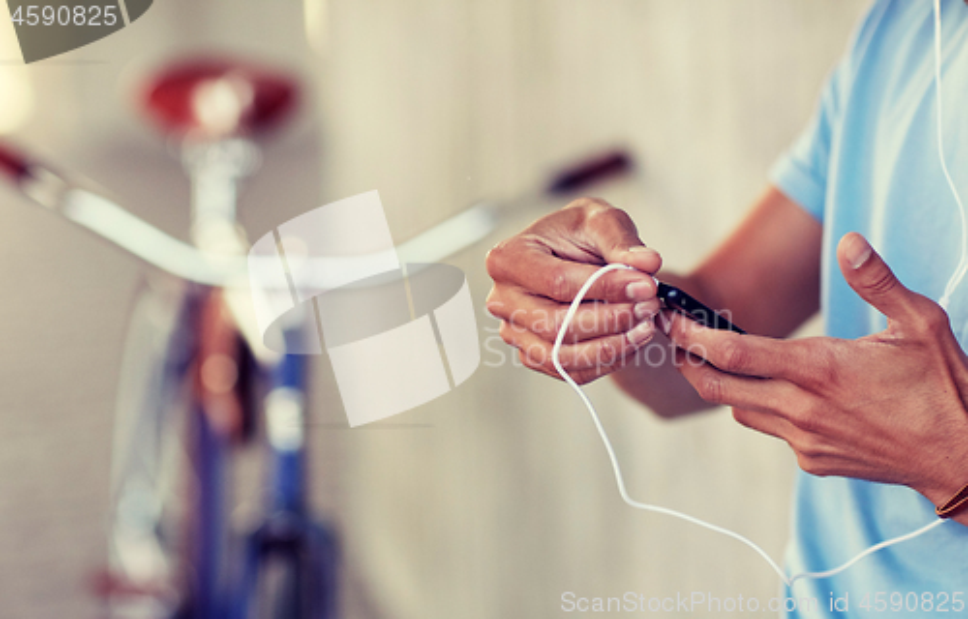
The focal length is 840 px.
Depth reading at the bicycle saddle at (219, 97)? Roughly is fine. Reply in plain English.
1015 mm or so.

